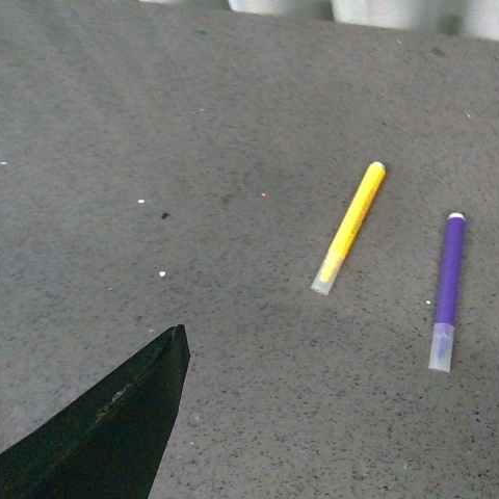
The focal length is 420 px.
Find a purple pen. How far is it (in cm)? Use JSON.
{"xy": [451, 260], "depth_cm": 33.9}
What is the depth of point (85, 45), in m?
0.527
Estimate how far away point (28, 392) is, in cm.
36.0
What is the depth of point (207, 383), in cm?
33.9
